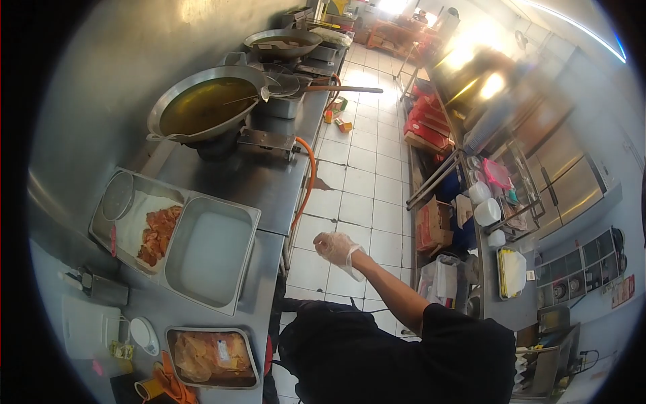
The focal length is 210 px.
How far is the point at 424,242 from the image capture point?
59.03 inches

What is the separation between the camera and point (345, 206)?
5.916ft

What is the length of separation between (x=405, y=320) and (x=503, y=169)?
51.08 inches

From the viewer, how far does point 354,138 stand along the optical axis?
2.25 metres

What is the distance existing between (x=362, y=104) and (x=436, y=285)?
2463 millimetres

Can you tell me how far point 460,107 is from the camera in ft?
4.93

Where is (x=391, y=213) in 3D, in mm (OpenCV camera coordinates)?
(417, 118, 1880)

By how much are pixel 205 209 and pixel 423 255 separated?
151.2cm

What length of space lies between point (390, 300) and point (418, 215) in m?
1.38

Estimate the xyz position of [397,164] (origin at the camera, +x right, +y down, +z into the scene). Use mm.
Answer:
(563, -388, 2178)

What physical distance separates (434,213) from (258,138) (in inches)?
49.59

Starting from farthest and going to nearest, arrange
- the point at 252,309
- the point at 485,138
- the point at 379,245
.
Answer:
the point at 379,245
the point at 485,138
the point at 252,309

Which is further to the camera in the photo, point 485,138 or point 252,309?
point 485,138

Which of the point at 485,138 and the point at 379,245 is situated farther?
the point at 379,245

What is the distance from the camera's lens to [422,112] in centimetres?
216.8

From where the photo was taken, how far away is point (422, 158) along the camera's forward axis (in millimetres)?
2252

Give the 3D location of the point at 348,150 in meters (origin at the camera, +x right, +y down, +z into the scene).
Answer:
(0.030, -0.524, 2.135)

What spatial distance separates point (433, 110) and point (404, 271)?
6.301ft

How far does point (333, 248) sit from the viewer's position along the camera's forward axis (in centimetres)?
50.2

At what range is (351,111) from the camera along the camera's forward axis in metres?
2.50

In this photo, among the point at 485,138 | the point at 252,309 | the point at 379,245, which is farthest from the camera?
the point at 379,245

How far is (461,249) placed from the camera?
1.81m
